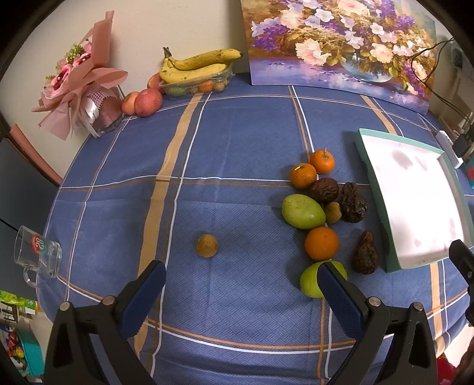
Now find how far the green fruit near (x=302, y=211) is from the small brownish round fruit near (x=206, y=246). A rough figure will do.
They're about 11 centimetres apart.
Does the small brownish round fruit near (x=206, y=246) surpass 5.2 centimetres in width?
nope
